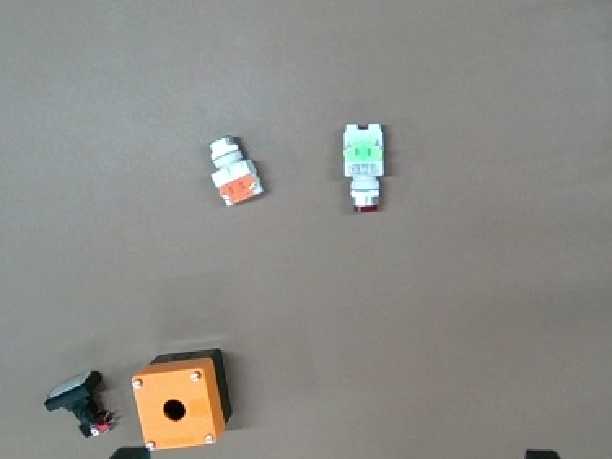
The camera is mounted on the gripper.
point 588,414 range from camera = 62.6 centimeters
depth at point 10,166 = 67.5 centimeters
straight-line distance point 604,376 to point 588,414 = 4.4 centimeters
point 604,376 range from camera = 61.9 centimeters
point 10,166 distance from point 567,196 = 56.1 centimeters
